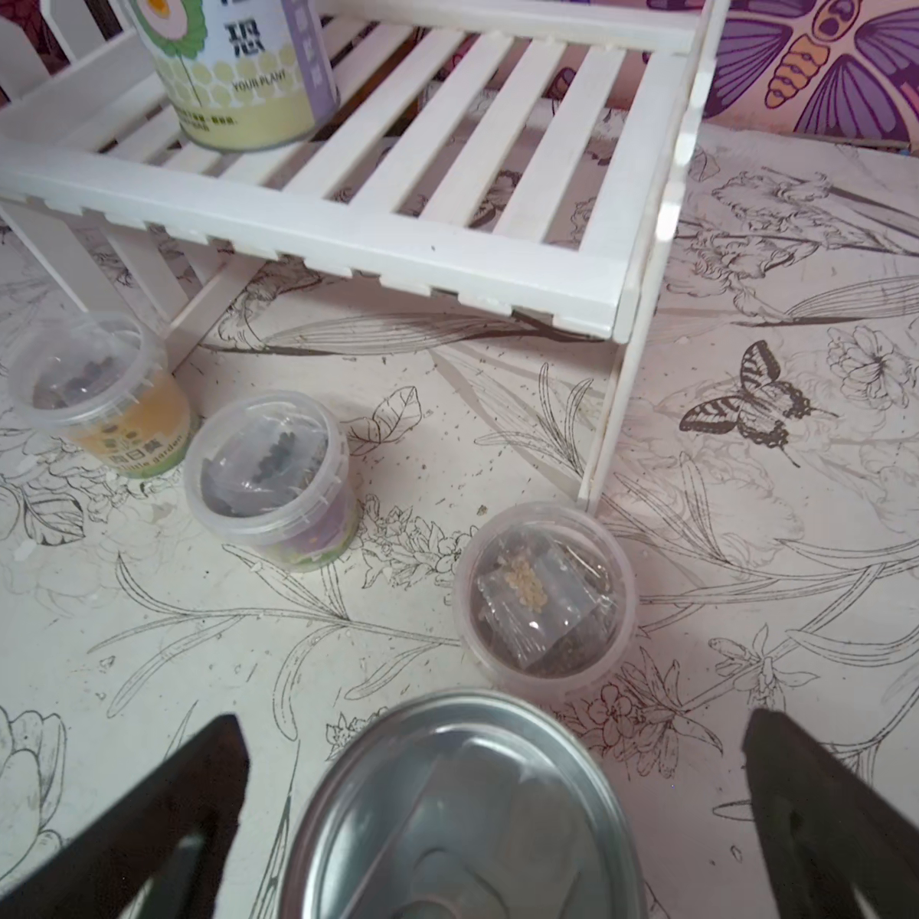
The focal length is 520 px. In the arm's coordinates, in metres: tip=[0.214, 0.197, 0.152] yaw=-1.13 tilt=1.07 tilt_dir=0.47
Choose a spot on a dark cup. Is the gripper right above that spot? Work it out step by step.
Dark cup: pixel (269, 478)
Spot straight below the gripper: (505, 764)
Offset right in the picture ≈ -0.106 m
Offset up in the picture ≈ 0.108 m
Picture right, in the arm's axes = (cos(yaw), sin(yaw)) = (cos(-1.13), sin(-1.13)) = (0.427, -0.904)
Picture up, in the arm's axes = (-sin(yaw), cos(yaw)) = (0.904, 0.427)
Move = offset right × picture right + offset up × picture up = -0.106 × (0.427, -0.904) + 0.108 × (0.904, 0.427) = (0.052, 0.142) m
New position = tip + move = (0.214, 0.197) + (0.052, 0.142) = (0.266, 0.339) m
Distance to move = √(0.052² + 0.142²) = 0.151 m
Lined up (within 0.02 m)? 0.151 ≥ 0.02, so no
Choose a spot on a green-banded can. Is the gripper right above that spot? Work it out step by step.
Green-banded can: pixel (460, 811)
Spot straight below the gripper: (505, 764)
Offset right in the picture ≈ -0.010 m
Offset up in the picture ≈ -0.009 m
Picture right, in the arm's axes = (cos(yaw), sin(yaw)) = (cos(-1.13), sin(-1.13)) = (0.427, -0.904)
Picture up, in the arm's axes = (-sin(yaw), cos(yaw)) = (0.904, 0.427)
Move = offset right × picture right + offset up × picture up = -0.010 × (0.427, -0.904) + (-0.009) × (0.904, 0.427) = (-0.012, 0.005) m
New position = tip + move = (0.214, 0.197) + (-0.012, 0.005) = (0.202, 0.202) m
Distance to move = √((-0.012)² + 0.005²) = 0.013 m
Lined up (within 0.02 m)? 0.013 < 0.02, so yes
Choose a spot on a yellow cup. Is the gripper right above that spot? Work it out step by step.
Yellow cup: pixel (103, 398)
Spot straight below the gripper: (505, 764)
Offset right in the picture ≈ -0.195 m
Offset up in the picture ≈ 0.145 m
Picture right, in the arm's axes = (cos(yaw), sin(yaw)) = (cos(-1.13), sin(-1.13)) = (0.427, -0.904)
Picture up, in the arm's axes = (-sin(yaw), cos(yaw)) = (0.904, 0.427)
Move = offset right × picture right + offset up × picture up = -0.195 × (0.427, -0.904) + 0.145 × (0.904, 0.427) = (0.048, 0.238) m
New position = tip + move = (0.214, 0.197) + (0.048, 0.238) = (0.262, 0.435) m
Distance to move = √(0.048² + 0.238²) = 0.243 m
Lined up (within 0.02 m)? 0.243 ≥ 0.02, so no
